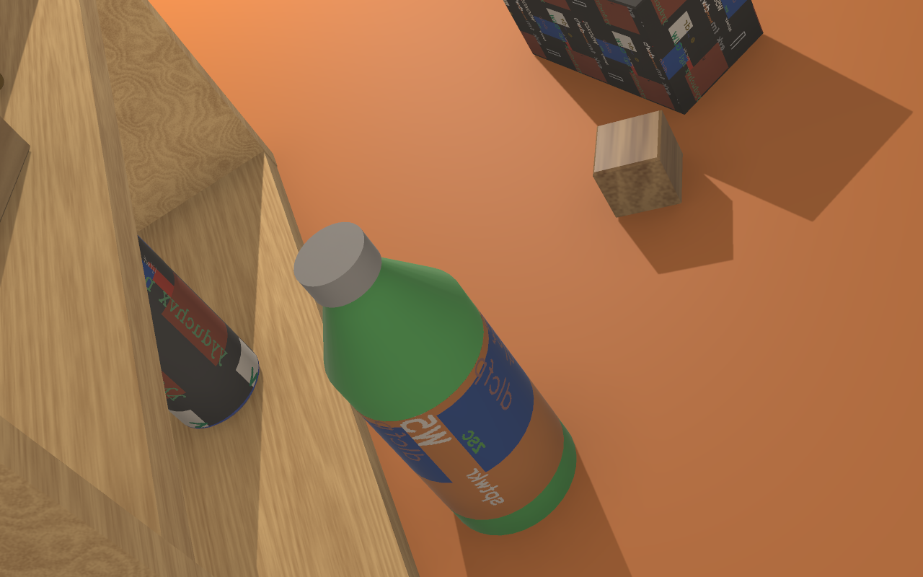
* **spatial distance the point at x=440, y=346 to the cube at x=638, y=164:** 183 millimeters
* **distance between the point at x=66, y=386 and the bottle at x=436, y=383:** 137 millimeters
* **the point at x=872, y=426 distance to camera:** 485 millimeters
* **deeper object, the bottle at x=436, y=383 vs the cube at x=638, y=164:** the cube
